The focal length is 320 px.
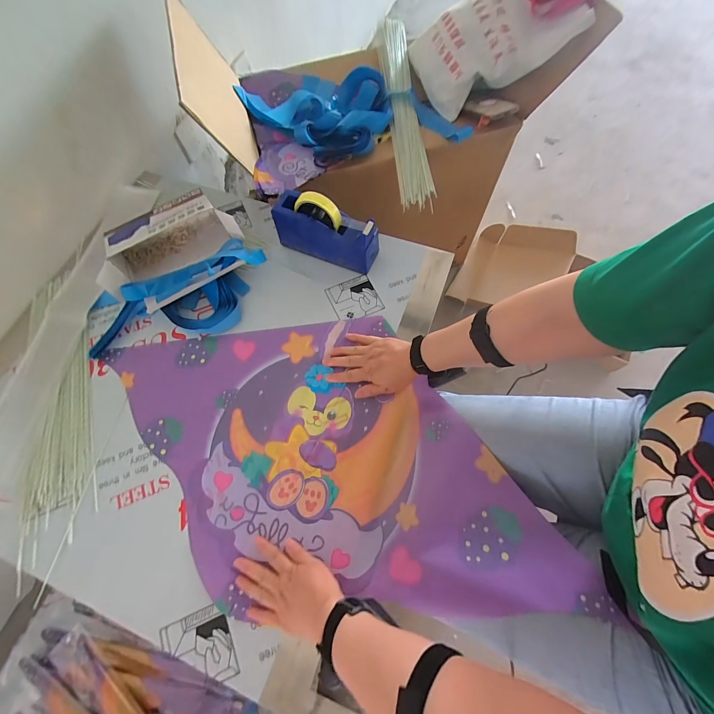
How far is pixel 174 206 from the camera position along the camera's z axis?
0.632m

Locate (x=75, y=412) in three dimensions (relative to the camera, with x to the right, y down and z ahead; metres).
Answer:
(-0.494, 0.098, 0.564)

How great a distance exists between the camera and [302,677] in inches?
17.03

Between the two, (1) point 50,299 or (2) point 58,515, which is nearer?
(2) point 58,515

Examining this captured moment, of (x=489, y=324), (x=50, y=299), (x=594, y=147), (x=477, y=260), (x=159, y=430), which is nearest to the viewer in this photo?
(x=489, y=324)

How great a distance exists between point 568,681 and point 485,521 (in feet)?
0.573

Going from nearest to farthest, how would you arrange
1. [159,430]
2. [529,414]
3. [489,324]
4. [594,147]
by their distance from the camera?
[489,324]
[529,414]
[159,430]
[594,147]

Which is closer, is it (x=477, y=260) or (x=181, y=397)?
(x=181, y=397)

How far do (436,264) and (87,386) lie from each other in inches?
27.47

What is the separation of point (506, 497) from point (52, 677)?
0.998m

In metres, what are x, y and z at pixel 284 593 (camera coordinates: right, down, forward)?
(-0.097, 0.317, 0.432)

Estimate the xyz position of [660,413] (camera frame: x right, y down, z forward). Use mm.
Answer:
(265, 49, 280)

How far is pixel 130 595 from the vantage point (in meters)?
0.459

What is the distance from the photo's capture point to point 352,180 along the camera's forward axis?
73.8 centimetres

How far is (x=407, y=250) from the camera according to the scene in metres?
0.664

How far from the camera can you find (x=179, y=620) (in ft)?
1.497

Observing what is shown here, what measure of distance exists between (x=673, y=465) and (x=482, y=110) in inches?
30.26

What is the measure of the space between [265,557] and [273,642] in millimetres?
106

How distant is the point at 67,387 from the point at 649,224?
184.5 centimetres

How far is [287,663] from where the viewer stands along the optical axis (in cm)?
43.6

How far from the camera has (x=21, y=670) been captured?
677 millimetres

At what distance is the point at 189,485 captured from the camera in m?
0.521

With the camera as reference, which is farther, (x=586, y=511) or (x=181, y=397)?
(x=181, y=397)
